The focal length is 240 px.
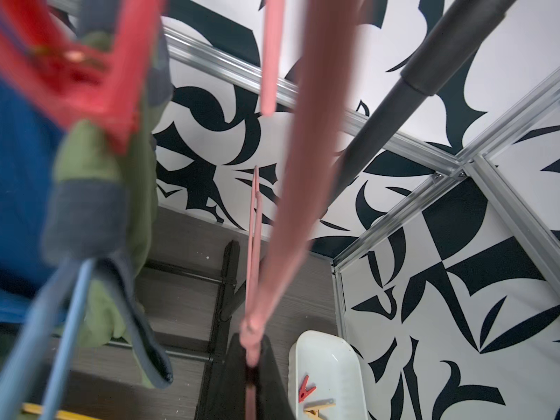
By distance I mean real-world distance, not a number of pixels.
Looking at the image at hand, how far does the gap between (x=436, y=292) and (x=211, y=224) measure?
560mm

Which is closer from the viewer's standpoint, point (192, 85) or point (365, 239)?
point (192, 85)

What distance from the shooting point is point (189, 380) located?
0.449 m

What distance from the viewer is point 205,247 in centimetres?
62.8

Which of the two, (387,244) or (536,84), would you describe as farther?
(387,244)

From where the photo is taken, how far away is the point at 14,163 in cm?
24.7

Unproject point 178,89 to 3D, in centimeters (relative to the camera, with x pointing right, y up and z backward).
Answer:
(-20.1, 22.0, -44.6)

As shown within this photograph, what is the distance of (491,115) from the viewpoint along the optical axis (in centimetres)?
46.2

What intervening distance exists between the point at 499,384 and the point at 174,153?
0.716 m

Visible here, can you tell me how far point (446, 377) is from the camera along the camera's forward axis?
457 millimetres

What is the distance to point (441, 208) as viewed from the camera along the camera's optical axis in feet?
1.838

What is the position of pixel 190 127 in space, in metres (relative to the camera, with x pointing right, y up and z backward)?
(-0.198, 0.168, -0.501)

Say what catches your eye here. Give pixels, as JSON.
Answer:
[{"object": "pink hanger", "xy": [285, 182]}]

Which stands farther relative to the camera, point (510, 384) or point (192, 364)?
point (192, 364)

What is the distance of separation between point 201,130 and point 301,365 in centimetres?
54.4

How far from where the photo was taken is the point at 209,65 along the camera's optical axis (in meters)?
0.401

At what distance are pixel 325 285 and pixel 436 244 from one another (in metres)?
0.307

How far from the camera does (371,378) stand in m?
0.592
